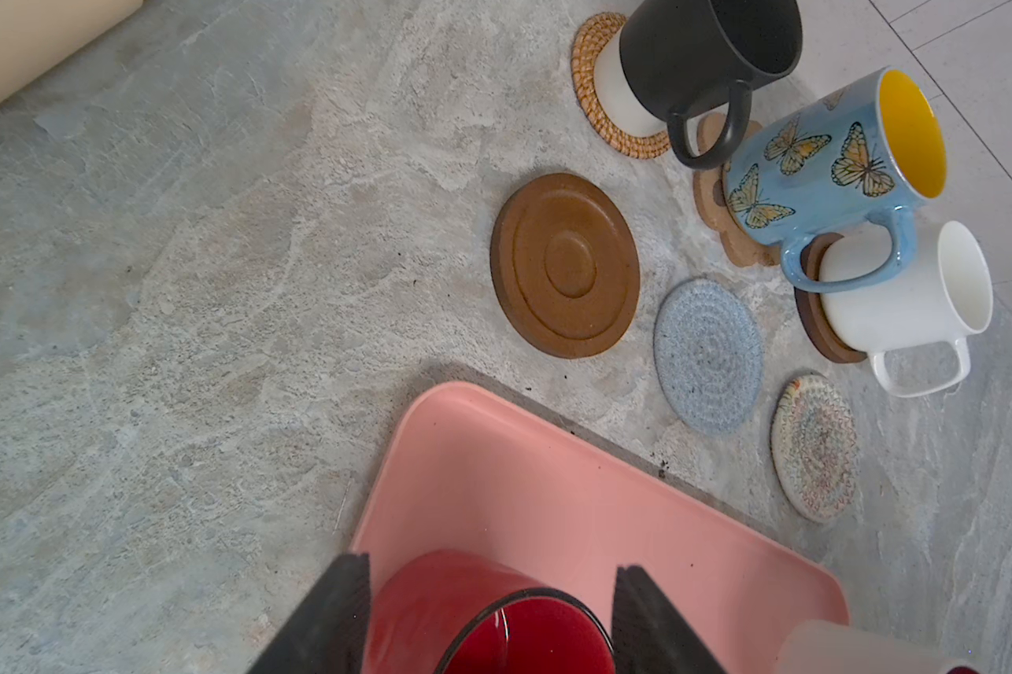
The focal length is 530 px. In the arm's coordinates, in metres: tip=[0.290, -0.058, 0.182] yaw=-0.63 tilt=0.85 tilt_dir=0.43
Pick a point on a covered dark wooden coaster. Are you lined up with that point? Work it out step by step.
Covered dark wooden coaster: at (566, 272)
Spot straight below the gripper: (297, 485)
Gap right in the picture: about 0.151 m
Gap up in the picture: about 0.111 m
Picture right, in the arm's axes = (cos(yaw), sin(yaw)) = (cos(-0.63), sin(-0.63)) = (0.808, -0.589)
Picture up, in the arm's axes = (-sin(yaw), cos(yaw)) = (0.589, 0.808)
Move = gap right * picture right + gap up * picture up = 0.151 * (0.808, -0.589) + 0.111 * (0.589, 0.808) = (0.187, 0.001) m
New position = tip + move = (0.290, -0.058) + (0.187, 0.001) = (0.477, -0.057) m
Distance to move = sqrt(0.187^2 + 0.001^2) = 0.187 m
Lined up (within 0.02 m)? 0.187 >= 0.02, so no
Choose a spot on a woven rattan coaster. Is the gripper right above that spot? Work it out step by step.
Woven rattan coaster: at (603, 26)
Spot straight below the gripper: (297, 485)
Gap right in the picture: about 0.191 m
Gap up in the picture: about 0.291 m
Picture right, in the arm's axes = (cos(yaw), sin(yaw)) = (cos(-0.63), sin(-0.63)) = (0.808, -0.589)
Picture up, in the arm's axes = (-sin(yaw), cos(yaw)) = (0.589, 0.808)
Move = gap right * picture right + gap up * picture up = 0.191 * (0.808, -0.589) + 0.291 * (0.589, 0.808) = (0.326, 0.123) m
New position = tip + move = (0.290, -0.058) + (0.326, 0.123) = (0.616, 0.065) m
Distance to move = sqrt(0.326^2 + 0.123^2) = 0.348 m
Lined up (within 0.02 m)? 0.348 >= 0.02, so no
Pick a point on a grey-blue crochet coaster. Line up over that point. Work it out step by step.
Grey-blue crochet coaster: at (707, 340)
Spot straight below the gripper: (297, 485)
Gap right in the picture: about 0.276 m
Gap up in the picture: about 0.078 m
Picture right, in the arm's axes = (cos(yaw), sin(yaw)) = (cos(-0.63), sin(-0.63)) = (0.808, -0.589)
Picture up, in the arm's axes = (-sin(yaw), cos(yaw)) = (0.589, 0.808)
Move = gap right * picture right + gap up * picture up = 0.276 * (0.808, -0.589) + 0.078 * (0.589, 0.808) = (0.269, -0.100) m
New position = tip + move = (0.290, -0.058) + (0.269, -0.100) = (0.559, -0.158) m
Distance to move = sqrt(0.269^2 + (-0.100)^2) = 0.287 m
Lined up to begin with (within 0.02 m)? 0.287 >= 0.02, so no
